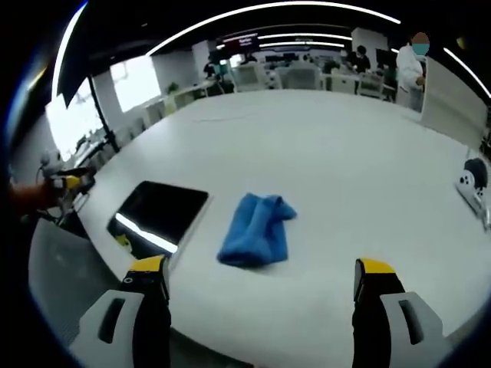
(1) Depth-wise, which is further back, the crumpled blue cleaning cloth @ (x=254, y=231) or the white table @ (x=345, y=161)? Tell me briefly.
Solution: That would be the white table.
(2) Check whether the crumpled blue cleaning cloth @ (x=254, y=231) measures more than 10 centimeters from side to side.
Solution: No
